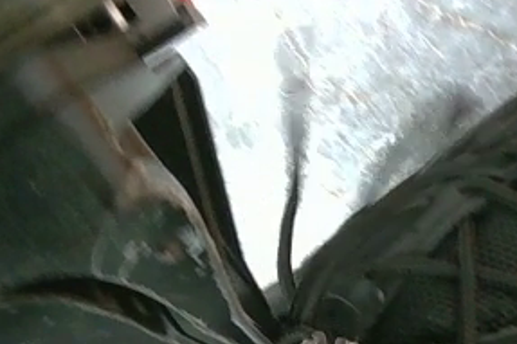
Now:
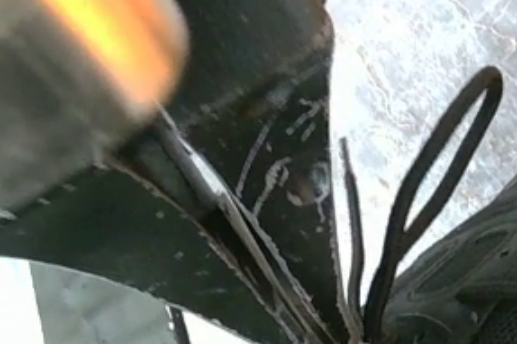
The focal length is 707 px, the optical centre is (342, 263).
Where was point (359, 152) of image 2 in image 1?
[275, 119]
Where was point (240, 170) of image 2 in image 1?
moved
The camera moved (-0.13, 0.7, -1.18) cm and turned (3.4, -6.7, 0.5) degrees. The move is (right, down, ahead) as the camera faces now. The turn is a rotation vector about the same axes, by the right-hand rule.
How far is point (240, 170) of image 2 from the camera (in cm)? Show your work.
Same point in image 1: it moved, so can't triangulate
Depth by eye ≈ 10.1 cm
